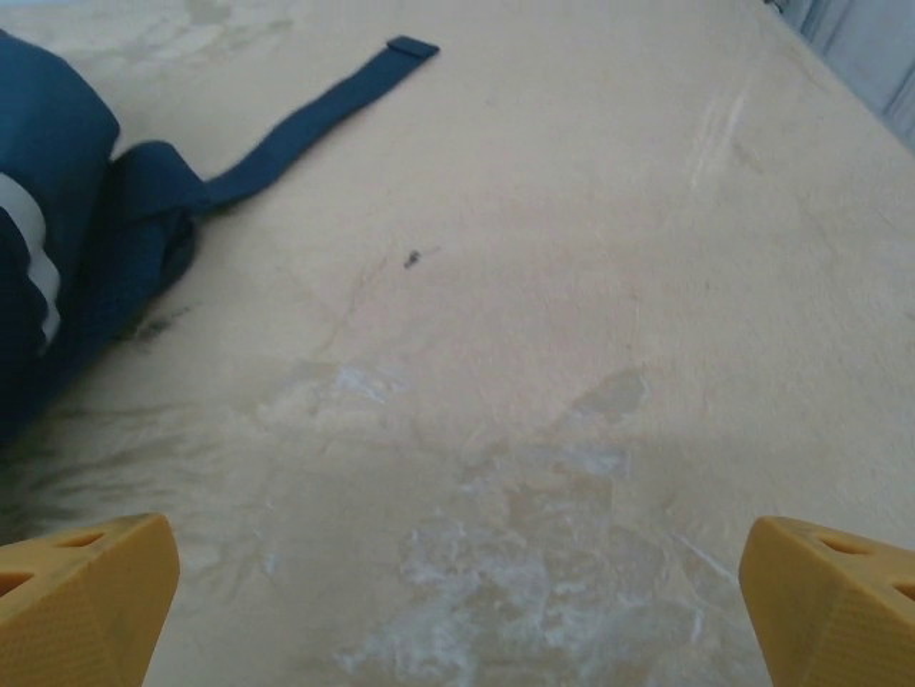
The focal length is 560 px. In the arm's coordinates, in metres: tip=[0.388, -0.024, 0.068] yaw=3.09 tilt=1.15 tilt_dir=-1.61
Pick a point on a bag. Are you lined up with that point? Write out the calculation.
Bag: pixel (96, 232)
Spot straight below the gripper: (470, 628)
Gap right in the picture ≈ -0.121 m
Gap up in the picture ≈ 0.111 m
Picture right, in the arm's axes = (cos(yaw), sin(yaw)) = (cos(3.09), sin(3.09)) = (-0.999, 0.052)
Picture up, in the arm's axes = (-sin(yaw), cos(yaw)) = (-0.052, -0.999)
Move = gap right · picture right + gap up · picture up = -0.121 · (-0.999, 0.052) + 0.111 · (-0.052, -0.999) = (0.115, -0.117) m
New position = tip + move = (0.388, -0.024) + (0.115, -0.117) = (0.503, -0.141) m
Distance to move = √(0.115² + (-0.117)²) = 0.164 m
Lined up (within 0.02 m)? 0.164 ≥ 0.02, so no
